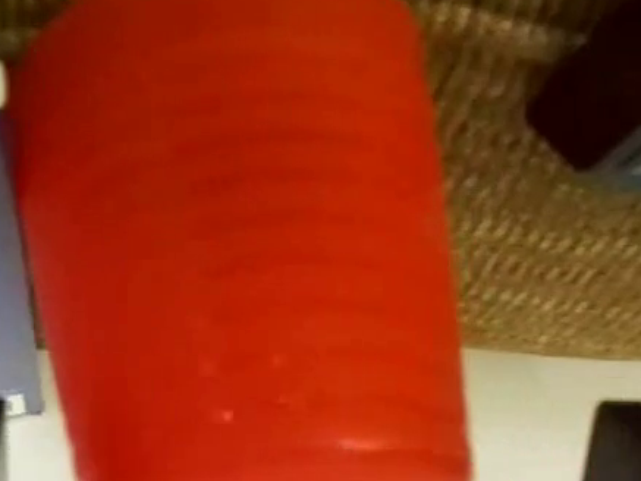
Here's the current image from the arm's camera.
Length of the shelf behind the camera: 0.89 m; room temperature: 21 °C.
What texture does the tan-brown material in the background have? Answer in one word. Woven
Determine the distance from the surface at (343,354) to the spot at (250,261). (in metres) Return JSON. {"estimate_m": 0.018}
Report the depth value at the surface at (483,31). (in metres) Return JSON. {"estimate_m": 0.200}
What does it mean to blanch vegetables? Boil briefly, then cool in ice water.
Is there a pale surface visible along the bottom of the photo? Yes, there is.
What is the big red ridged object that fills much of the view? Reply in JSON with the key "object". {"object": "cup"}
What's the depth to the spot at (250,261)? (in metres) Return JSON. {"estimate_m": 0.152}
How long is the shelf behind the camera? The shelf behind the camera is 0.89 m long.
